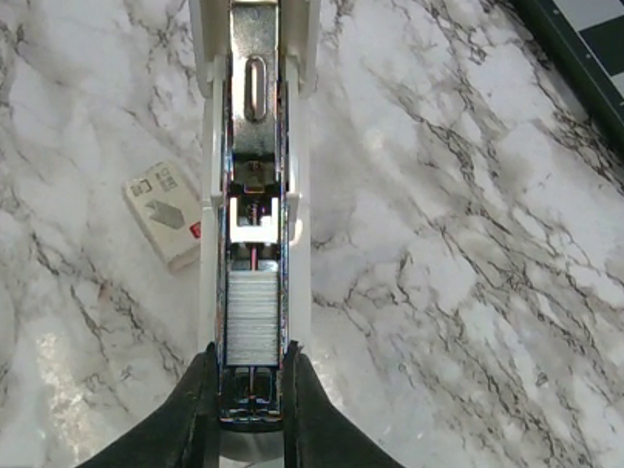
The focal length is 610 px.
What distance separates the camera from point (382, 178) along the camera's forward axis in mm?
351

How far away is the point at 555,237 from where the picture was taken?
13.34 inches

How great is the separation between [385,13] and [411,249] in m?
0.164

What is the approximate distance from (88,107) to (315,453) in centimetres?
33.1

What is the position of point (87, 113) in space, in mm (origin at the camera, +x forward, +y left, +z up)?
(364, 135, 72)

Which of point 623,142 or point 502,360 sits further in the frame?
point 623,142

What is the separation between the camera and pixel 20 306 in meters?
0.312

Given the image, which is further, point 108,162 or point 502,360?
point 108,162

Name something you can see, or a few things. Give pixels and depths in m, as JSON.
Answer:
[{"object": "open white plastic stapler", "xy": [252, 145], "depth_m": 0.143}]

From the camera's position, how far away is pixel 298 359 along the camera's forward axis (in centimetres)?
13.5

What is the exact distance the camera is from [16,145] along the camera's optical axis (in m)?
0.353

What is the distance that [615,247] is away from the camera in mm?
337

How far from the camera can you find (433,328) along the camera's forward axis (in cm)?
31.4

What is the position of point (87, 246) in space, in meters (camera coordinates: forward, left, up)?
(0.328, 0.123, -0.007)

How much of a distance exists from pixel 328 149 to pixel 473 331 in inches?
5.14

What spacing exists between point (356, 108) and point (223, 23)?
0.744ft

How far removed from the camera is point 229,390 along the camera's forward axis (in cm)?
13.4

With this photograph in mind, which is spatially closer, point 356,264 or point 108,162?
point 356,264
